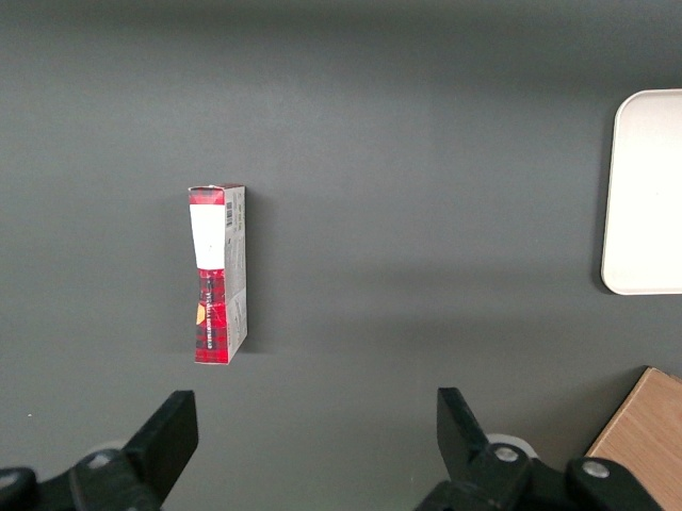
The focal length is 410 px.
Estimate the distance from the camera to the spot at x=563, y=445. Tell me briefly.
About 60.7 centimeters from the camera.
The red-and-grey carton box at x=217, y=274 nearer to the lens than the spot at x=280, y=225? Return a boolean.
True
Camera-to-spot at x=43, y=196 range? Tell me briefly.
52.3 centimeters or so.
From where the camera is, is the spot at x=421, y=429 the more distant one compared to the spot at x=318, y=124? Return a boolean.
True
